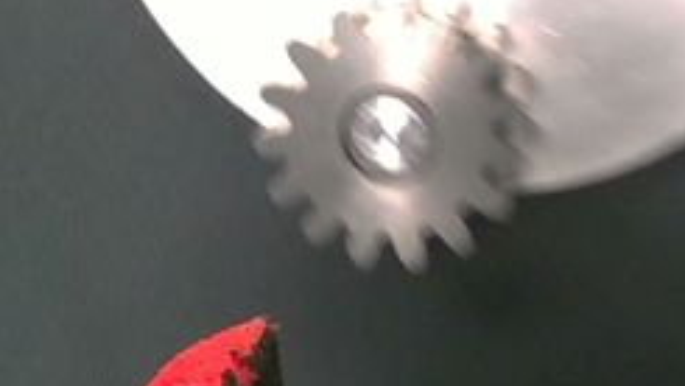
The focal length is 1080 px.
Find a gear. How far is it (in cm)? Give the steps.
Position in the image: (406, 124)
Opposite edges: (261, 129), (518, 144)
Span in pixels = √((518 − 261)² + (144 − 129)²) = 257 px
Physical span ≈ 3.7 cm
Depth = focal length × physical span ÷ span in pixels = 1080 × 3.7 ÷ 257 = 15.5 cm
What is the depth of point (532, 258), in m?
0.198
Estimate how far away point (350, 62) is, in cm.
15.1
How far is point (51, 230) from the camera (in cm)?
20.0
